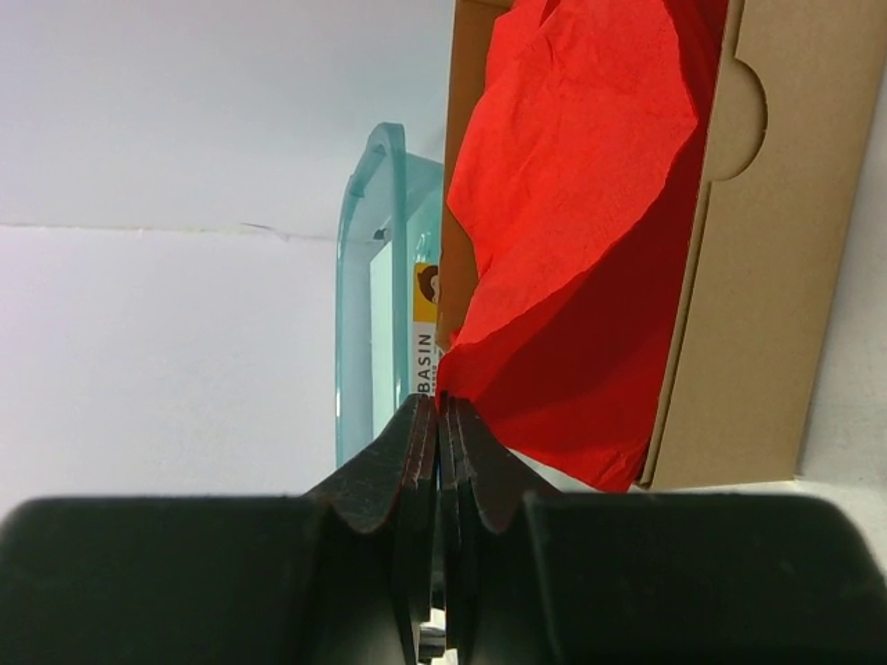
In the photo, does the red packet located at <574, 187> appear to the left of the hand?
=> No.
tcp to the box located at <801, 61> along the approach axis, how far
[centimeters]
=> About 6.4 centimeters.
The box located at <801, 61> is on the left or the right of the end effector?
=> Right.
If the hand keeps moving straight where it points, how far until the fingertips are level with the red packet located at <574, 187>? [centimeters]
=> About 10.8 centimeters.
